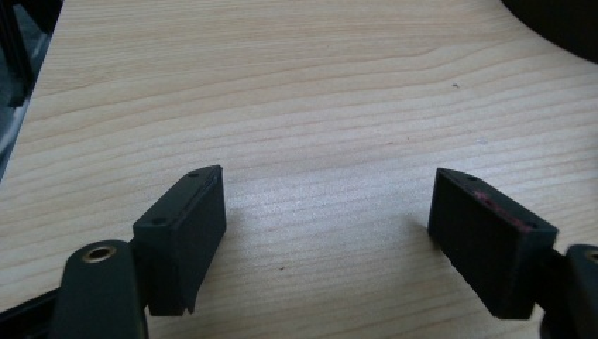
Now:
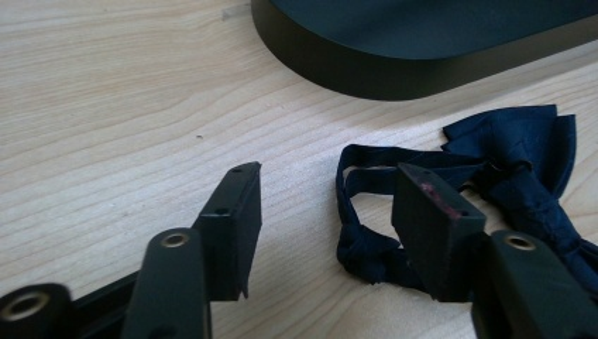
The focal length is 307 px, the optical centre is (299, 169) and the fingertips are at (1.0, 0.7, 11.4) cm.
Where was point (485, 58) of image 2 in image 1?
out of view
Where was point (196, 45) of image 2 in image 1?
[438, 4]
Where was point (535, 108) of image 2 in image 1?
out of view
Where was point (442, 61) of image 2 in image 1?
out of view
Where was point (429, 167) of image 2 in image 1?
out of view
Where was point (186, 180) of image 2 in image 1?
[448, 122]
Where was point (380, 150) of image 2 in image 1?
out of view
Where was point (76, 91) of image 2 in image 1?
[328, 27]
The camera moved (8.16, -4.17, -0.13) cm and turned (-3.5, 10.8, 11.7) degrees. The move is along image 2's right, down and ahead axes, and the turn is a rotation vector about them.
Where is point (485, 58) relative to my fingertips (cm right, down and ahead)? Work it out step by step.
Match in image 1: out of view, so can't triangulate
Estimated depth ~ 15.5 cm
Right of the camera = (x - centre x) * depth / focal length = (485 - 299) * 15.5 / 307 = 9.4 cm
Down from the camera = (y - centre y) * depth / focal length = (58 - 169) * 15.5 / 307 = -5.6 cm
From the fingertips = (right, down, depth) - fingertips = (9.4, -5.6, 15.5) - (1.0, 0.7, 11.4) = (8.4, -6.3, 4.1) cm
Would the fingertips close on that exact spot? no
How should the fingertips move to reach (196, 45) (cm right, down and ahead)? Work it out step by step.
Match in image 1: (438, 4)
Lens distortion: small
Corrected for the turn = (438, 4) rotated by (3.5, -10.8, -11.7) degrees = (341, -30)
Disparity in x = 341 - 196 = 145 px
Pixels from centre = 341 - 299 = 42 px
Depth = (focal length * move right - pixels from centre * move ahead) / disparity = (307 * 8.16 - 42 * (-0.13)) / 145 = (2505.12 - (-5.46)) / 145 = 2510.58 / 145 = 17.3 cm
Right of the camera = (x - centre x) * depth / focal length = (196 - 299) * 17.3 / 307 = -5.8 cm
Down from the camera = (y - centre y) * depth / focal length = (45 - 169) * 17.3 / 307 = -7.0 cm
From the fingertips = (right, down, depth) - fingertips = (-5.8, -7.0, 17.3) - (1.0, 0.7, 11.4) = (-6.8, -7.7, 5.9) cm
Would the fingertips close on that exact spot? no
